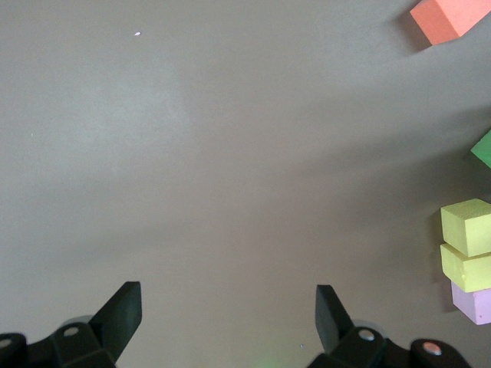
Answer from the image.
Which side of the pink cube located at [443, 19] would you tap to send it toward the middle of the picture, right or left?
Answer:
Right.
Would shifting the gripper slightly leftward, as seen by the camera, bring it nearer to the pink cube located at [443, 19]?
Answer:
No.
